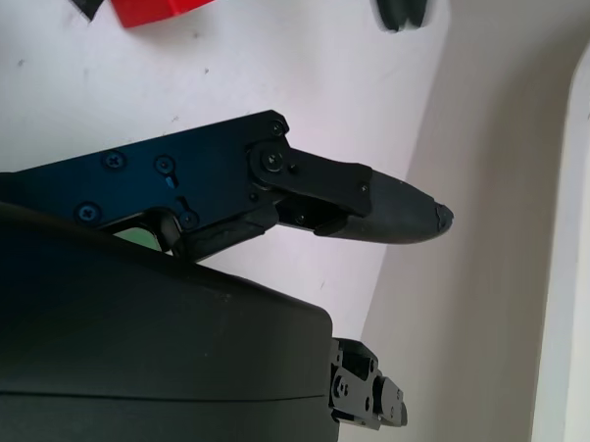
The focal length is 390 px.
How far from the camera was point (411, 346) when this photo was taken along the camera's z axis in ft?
2.147

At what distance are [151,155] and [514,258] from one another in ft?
2.330

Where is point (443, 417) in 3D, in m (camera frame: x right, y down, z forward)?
(0.232, 0.307, 0.599)

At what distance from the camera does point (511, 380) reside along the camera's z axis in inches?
23.07

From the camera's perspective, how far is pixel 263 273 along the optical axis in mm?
389

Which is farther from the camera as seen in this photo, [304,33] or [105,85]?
[304,33]

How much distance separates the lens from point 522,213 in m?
0.682

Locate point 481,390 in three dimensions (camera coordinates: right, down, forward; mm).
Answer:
(291, 264, 595)

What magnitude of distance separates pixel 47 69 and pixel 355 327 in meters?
0.539

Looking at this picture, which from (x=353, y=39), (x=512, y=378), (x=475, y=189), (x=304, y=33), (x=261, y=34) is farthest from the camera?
(x=475, y=189)

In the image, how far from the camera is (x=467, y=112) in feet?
2.636

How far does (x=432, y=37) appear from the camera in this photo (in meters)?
0.823

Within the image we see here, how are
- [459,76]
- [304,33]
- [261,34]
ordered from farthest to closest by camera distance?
[459,76], [304,33], [261,34]

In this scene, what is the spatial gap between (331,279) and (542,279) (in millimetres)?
373

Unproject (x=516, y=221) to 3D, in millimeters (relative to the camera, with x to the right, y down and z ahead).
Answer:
(397, 0, 680)

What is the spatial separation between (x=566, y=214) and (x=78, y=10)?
65.0cm

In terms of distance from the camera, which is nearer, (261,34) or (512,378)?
(261,34)

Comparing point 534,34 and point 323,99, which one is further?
point 534,34

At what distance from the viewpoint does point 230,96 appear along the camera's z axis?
319mm

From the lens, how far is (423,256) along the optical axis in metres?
0.710

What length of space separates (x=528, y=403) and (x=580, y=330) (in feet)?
0.454

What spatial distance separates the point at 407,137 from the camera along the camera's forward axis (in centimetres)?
75.1

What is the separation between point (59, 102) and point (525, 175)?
0.749m
